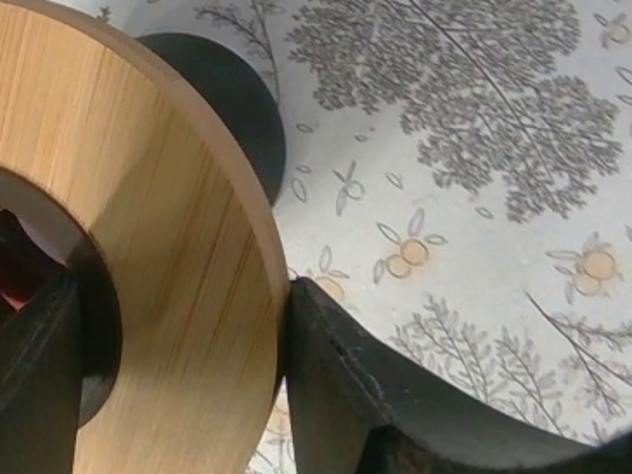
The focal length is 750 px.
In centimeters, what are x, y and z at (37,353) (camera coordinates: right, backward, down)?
(-3.7, -9.6, 1.6)

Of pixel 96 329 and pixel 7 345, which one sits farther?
pixel 96 329

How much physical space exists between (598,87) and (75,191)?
0.194 m

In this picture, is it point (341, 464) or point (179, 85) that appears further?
point (179, 85)

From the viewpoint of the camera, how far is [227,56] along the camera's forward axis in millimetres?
272

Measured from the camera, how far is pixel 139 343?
0.134 m

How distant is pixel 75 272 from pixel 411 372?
0.215ft

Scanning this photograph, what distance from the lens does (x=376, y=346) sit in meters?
0.106

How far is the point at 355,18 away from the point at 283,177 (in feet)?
0.212

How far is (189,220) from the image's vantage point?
12.4 cm

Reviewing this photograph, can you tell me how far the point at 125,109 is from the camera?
120 millimetres

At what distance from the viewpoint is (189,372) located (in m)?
0.135

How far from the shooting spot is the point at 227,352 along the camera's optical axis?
13.3 centimetres

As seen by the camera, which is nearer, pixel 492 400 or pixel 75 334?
pixel 75 334

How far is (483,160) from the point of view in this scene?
0.899 feet

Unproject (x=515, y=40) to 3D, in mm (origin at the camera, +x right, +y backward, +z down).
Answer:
(66, -263, -66)

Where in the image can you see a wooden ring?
(21, 275)

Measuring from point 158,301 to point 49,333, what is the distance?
28 mm
